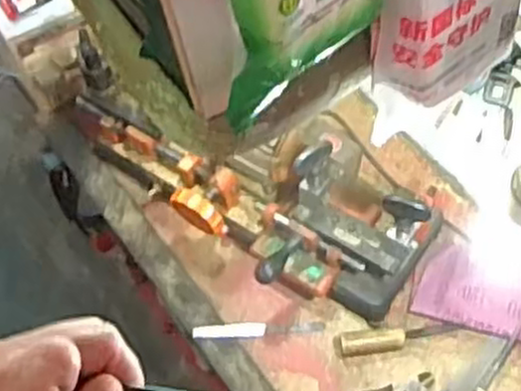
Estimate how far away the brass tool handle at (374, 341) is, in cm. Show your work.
Edge pixels: (334, 346), (406, 338)
Physical size parallel to the image plane ≈ 8.4 cm
Size in the image = √((406 − 334)² + (346 − 338)²) = 72 px
Focal length ≈ 760 px
Distance = focal length × physical size / size in the image = 760 × 8.4 / 72 = 88.7 cm
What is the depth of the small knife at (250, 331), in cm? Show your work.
Edge pixels: (191, 333), (325, 329)
Physical size parallel to the image plane ≈ 15.9 cm
Size in the image = √((325 − 191)² + (333 − 329)²) = 134 px
Distance = focal length × physical size / size in the image = 760 × 15.9 / 134 = 90.2 cm
